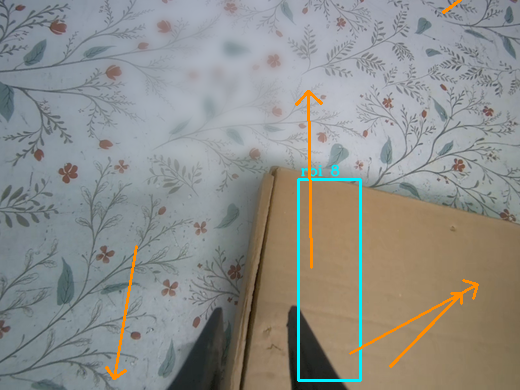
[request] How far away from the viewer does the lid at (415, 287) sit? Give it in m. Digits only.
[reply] 0.168
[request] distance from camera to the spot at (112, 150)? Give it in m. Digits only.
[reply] 0.207
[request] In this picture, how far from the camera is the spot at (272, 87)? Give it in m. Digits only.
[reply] 0.246
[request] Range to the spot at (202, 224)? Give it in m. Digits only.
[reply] 0.205
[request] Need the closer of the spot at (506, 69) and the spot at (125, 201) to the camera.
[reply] spot at (125, 201)
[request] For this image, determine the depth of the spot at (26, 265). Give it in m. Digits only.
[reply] 0.178
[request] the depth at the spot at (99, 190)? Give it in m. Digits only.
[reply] 0.198
